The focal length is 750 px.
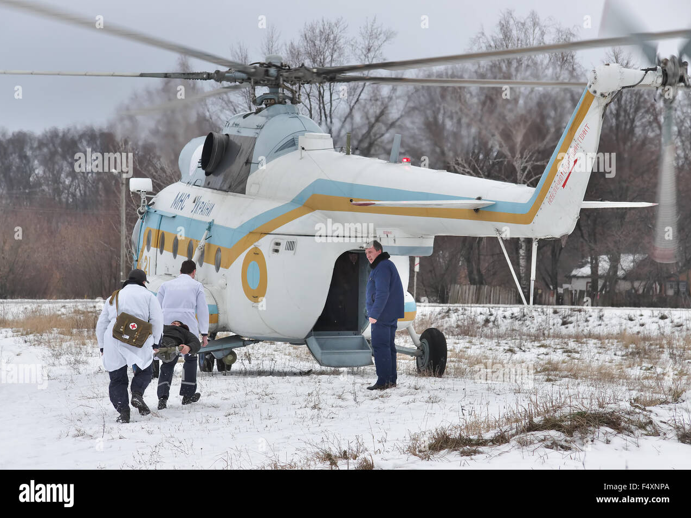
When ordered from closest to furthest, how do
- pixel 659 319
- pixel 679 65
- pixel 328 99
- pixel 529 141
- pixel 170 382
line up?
1. pixel 679 65
2. pixel 170 382
3. pixel 659 319
4. pixel 529 141
5. pixel 328 99

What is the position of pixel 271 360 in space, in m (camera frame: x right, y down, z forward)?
(-1.41, 1.95, 14.34)

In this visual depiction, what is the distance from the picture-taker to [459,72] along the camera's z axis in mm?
28461

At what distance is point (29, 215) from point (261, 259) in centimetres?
3897

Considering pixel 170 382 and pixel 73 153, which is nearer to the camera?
pixel 170 382

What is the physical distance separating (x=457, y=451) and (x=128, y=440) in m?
3.30

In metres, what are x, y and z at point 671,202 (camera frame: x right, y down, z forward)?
(3.14, -0.55, 7.22)

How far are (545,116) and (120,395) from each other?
22.4 metres

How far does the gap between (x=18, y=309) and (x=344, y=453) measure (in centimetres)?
2117

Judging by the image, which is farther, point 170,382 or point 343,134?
point 343,134

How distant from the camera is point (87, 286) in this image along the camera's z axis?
1457 inches

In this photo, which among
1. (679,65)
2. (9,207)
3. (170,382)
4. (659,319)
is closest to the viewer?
(679,65)

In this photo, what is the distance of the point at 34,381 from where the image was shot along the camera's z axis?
37.9ft

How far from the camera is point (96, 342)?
56.5 feet

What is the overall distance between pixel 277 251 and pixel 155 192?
81.6ft

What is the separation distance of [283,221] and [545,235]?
390 cm

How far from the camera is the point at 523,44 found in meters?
30.5

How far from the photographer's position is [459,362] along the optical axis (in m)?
14.3

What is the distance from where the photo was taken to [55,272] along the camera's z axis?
37.9 meters

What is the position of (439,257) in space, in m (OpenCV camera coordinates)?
(4.54, -0.07, 36.32)

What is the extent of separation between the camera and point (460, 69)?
28508 mm

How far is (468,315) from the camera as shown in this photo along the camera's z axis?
2305 cm

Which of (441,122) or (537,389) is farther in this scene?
(441,122)
